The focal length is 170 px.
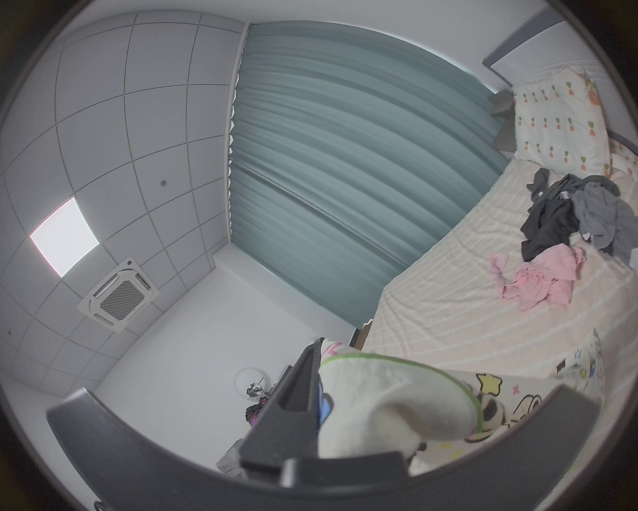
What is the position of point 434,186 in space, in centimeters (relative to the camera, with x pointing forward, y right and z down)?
(115.3, 92.6, -55.5)

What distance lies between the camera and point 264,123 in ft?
4.83

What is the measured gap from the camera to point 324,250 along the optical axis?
2.11 meters

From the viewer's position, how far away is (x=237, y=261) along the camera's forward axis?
296.3 centimetres

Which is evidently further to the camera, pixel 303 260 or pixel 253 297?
pixel 253 297

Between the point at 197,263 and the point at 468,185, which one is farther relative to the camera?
the point at 197,263

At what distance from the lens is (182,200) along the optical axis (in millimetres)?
1724

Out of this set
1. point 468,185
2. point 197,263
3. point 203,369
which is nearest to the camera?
point 468,185

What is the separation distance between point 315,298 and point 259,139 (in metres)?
2.43

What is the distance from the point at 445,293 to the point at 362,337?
207.8 centimetres

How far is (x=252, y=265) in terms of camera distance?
9.848 ft

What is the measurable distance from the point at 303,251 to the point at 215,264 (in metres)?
1.99

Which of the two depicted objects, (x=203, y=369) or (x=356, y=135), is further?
(x=203, y=369)

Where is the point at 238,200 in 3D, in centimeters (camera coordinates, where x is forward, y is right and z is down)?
(234.6, -118.1, -82.1)

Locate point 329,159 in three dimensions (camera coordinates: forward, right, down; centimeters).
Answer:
(143.5, 10.4, -87.6)

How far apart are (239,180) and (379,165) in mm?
1817

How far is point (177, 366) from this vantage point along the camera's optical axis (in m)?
1.91

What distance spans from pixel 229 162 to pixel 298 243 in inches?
58.28

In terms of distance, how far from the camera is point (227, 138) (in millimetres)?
1734

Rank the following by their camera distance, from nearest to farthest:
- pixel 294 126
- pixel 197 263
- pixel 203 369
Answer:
pixel 294 126
pixel 203 369
pixel 197 263

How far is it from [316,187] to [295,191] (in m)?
0.27

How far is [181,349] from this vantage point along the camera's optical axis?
2079mm

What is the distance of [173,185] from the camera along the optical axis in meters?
1.50
